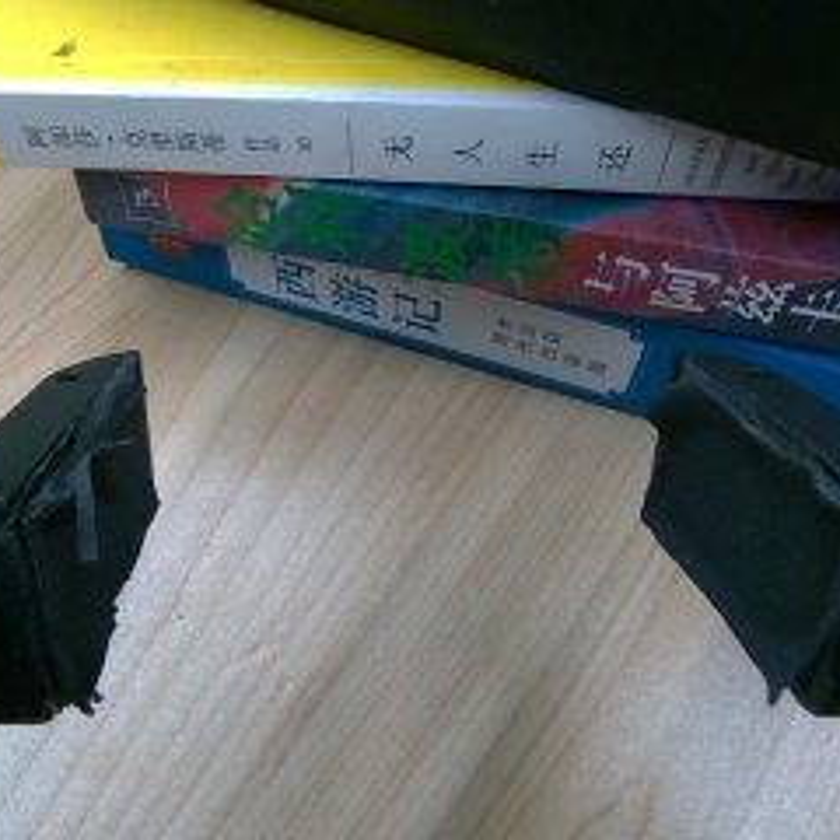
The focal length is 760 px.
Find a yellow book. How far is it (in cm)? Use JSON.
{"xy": [176, 85], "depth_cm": 11.3}
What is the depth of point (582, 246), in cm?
11.5
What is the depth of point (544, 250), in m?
0.12
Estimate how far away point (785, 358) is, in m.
0.12
